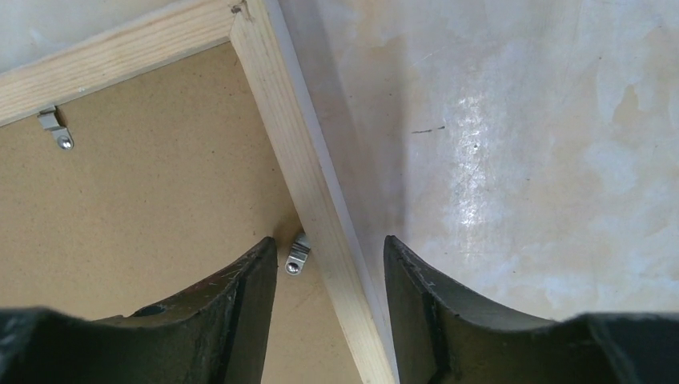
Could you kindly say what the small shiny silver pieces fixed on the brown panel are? Metal clips with screws
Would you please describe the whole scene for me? Two dark gripper fingers reach in from the bottom of the view, on either side of a pale wooden strip. The strip joins another at a corner, bordering a flat brown panel with small metal clips. The frame rests on a glossy, mottled pale surface.
Guess how far the spot at pixel x=456, y=26 is from the lens. 124 millimeters
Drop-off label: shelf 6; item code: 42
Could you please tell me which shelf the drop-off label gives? Shelf 6
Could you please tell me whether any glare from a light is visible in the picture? Yes, on the shiny surface at right.
